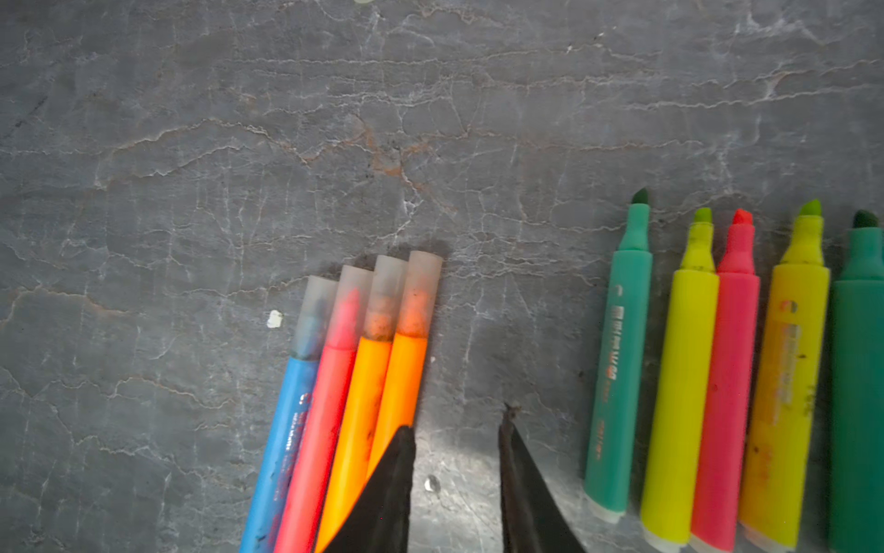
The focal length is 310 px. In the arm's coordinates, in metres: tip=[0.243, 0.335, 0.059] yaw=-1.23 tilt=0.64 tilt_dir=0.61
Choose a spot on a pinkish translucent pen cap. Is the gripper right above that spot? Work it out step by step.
Pinkish translucent pen cap: pixel (425, 263)
Spot straight below the gripper: (470, 402)
Error right in the image ≈ -0.018 m
Error up in the image ≈ 0.057 m
Image right, in the arm's axes = (cos(yaw), sin(yaw)) = (cos(-1.23), sin(-1.23)) = (0.334, -0.942)
Image up, in the arm's axes = (-sin(yaw), cos(yaw)) = (0.942, 0.334)
Move = error right · image right + error up · image up = -0.018 · (0.334, -0.942) + 0.057 · (0.942, 0.334) = (0.048, 0.036) m
Goal = tip + move = (0.243, 0.335) + (0.048, 0.036) = (0.291, 0.371) m
Length of the move = √(0.048² + 0.036²) = 0.060 m
Lined up (within 0.02 m)? 0.060 ≥ 0.02, so no
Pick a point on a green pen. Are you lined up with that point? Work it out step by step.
Green pen: pixel (609, 463)
Spot straight below the gripper: (470, 402)
Error right in the image ≈ 0.055 m
Error up in the image ≈ -0.016 m
Image right, in the arm's axes = (cos(yaw), sin(yaw)) = (cos(-1.23), sin(-1.23)) = (0.334, -0.942)
Image up, in the arm's axes = (-sin(yaw), cos(yaw)) = (0.942, 0.334)
Move = error right · image right + error up · image up = 0.055 · (0.334, -0.942) + (-0.016) · (0.942, 0.334) = (0.003, -0.057) m
Goal = tip + move = (0.243, 0.335) + (0.003, -0.057) = (0.246, 0.278) m
Length of the move = √(0.003² + (-0.057)²) = 0.057 m
Lined up (within 0.02 m)? 0.057 ≥ 0.02, so no
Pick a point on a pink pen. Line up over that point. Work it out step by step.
Pink pen: pixel (716, 496)
Spot straight below the gripper: (470, 402)
Error right in the image ≈ 0.090 m
Error up in the image ≈ -0.024 m
Image right, in the arm's axes = (cos(yaw), sin(yaw)) = (cos(-1.23), sin(-1.23)) = (0.334, -0.942)
Image up, in the arm's axes = (-sin(yaw), cos(yaw)) = (0.942, 0.334)
Move = error right · image right + error up · image up = 0.090 · (0.334, -0.942) + (-0.024) · (0.942, 0.334) = (0.007, -0.093) m
Goal = tip + move = (0.243, 0.335) + (0.007, -0.093) = (0.250, 0.242) m
Length of the move = √(0.007² + (-0.093)²) = 0.093 m
Lined up to begin with (within 0.02 m)? 0.093 ≥ 0.02, so no
